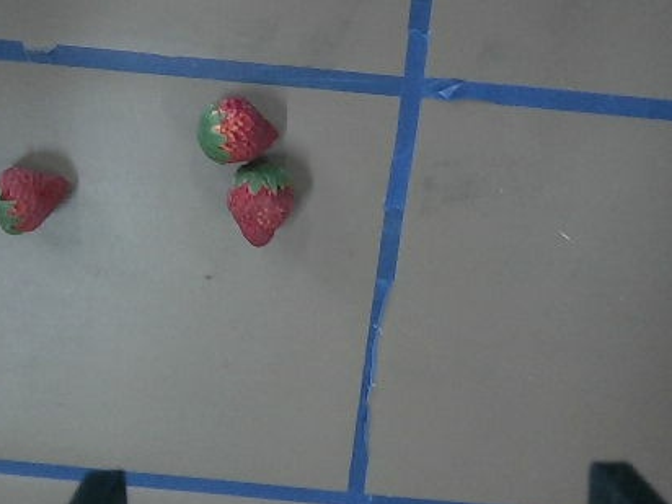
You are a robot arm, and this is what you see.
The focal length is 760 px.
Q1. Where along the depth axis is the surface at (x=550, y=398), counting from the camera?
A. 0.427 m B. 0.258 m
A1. A

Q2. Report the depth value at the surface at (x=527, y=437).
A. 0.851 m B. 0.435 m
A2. B

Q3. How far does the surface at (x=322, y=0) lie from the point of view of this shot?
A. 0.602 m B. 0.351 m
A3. B

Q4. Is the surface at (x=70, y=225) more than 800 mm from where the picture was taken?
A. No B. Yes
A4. A

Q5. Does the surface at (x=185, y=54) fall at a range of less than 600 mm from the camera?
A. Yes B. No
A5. A

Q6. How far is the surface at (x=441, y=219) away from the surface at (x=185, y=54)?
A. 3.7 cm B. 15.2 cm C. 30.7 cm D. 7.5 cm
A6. B

